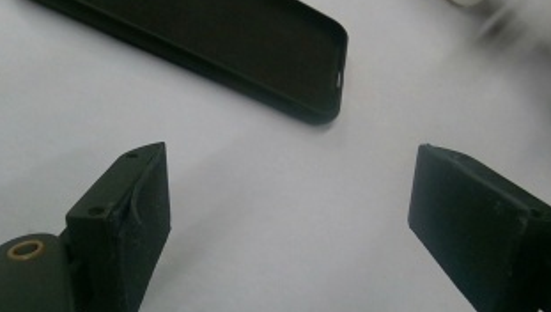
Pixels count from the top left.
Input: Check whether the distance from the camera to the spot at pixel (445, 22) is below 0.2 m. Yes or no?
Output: No.
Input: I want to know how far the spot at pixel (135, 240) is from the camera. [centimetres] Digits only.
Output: 7.5
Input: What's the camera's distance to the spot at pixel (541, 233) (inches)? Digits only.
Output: 2.8
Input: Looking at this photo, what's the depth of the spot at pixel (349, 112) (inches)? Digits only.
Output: 8.5
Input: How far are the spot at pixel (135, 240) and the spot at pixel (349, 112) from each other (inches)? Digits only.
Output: 6.4
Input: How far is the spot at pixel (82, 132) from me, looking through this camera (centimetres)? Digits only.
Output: 14.7
